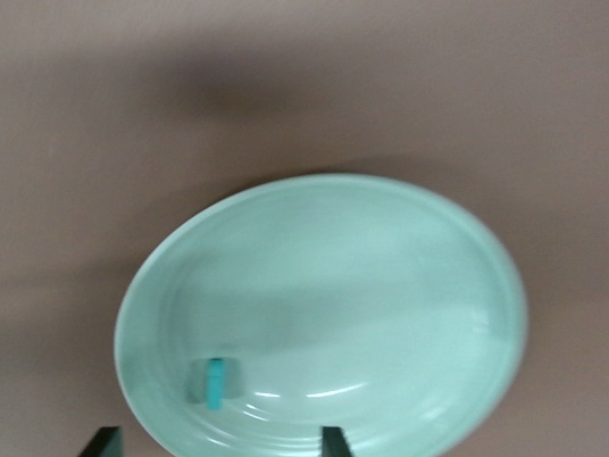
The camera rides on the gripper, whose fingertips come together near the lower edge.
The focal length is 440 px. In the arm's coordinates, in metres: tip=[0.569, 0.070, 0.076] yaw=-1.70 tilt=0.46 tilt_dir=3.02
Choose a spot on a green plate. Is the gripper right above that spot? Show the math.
Green plate: at (326, 330)
Going straight down, the gripper lands at: (227, 318)
Error right in the image ~ 0.053 m
Error up in the image ~ -0.008 m
Image right, in the arm's axes = (cos(yaw), sin(yaw)) = (cos(-1.70), sin(-1.70)) = (-0.129, -0.992)
Image up, in the arm's axes = (-sin(yaw), cos(yaw)) = (0.992, -0.129)
Move = error right * image right + error up * image up = 0.053 * (-0.129, -0.992) + (-0.008) * (0.992, -0.129) = (-0.015, -0.052) m
New position = tip + move = (0.569, 0.070) + (-0.015, -0.052) = (0.554, 0.018) m
Distance to move = sqrt((-0.015)**2 + (-0.052)**2) = 0.054 m
Lined up (within 0.02 m)? 0.054 >= 0.02, so no
